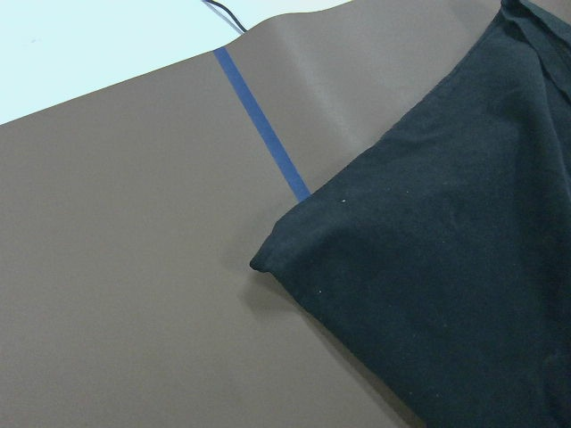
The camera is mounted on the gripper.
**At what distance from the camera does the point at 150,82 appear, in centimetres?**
Maybe 31.5 centimetres.

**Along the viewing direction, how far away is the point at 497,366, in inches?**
Its depth is about 9.5 inches.

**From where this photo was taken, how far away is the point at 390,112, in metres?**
The point at 390,112 sits about 0.315 metres away.

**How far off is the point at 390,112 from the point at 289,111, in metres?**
Somewhere around 0.077 metres.

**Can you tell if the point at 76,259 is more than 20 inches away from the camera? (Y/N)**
N

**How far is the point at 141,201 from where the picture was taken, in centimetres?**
Maybe 27.8 centimetres.

